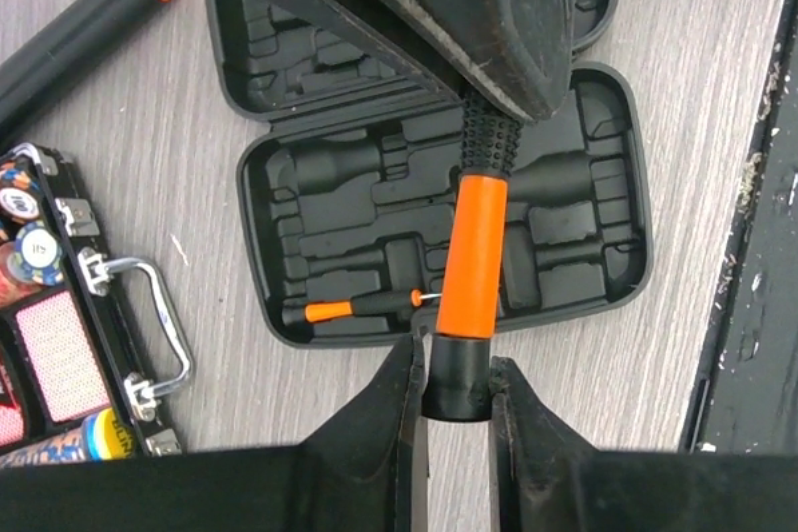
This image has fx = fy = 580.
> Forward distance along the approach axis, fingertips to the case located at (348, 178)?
22.1 cm
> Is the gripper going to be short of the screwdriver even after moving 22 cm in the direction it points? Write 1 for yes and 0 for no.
0
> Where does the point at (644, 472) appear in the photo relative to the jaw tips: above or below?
Below
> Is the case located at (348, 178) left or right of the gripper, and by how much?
Left by 8.0 cm
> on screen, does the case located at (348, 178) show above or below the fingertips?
Above
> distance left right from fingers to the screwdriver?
Left by 5.8 cm
